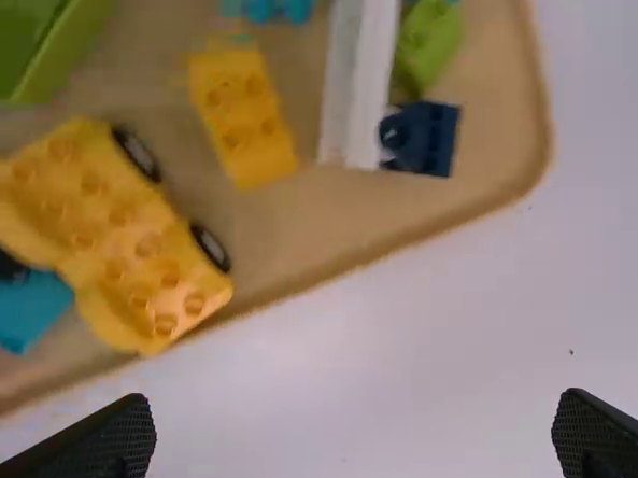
alignment move for the yellow curved block seen at (82, 215) in cm? Answer in a sentence.
Answer: For the TCP to aim directly at the yellow curved block seen at (82, 215), the required in-plane correction is 11.1 centimeters left and 1.5 centimeters up.
How far am I from the blue block seen at (420, 135), measured at the fingertips in cm? Answer in a sentence.
Answer: The straight-line distance between the gripper tips and the blue block seen at (420, 135) is 13.0 centimeters.
Would moving the gripper 20 centimeters in its pointing direction leave it still before the yellow curved block seen at (82, 215)? Answer yes or no.
Answer: no
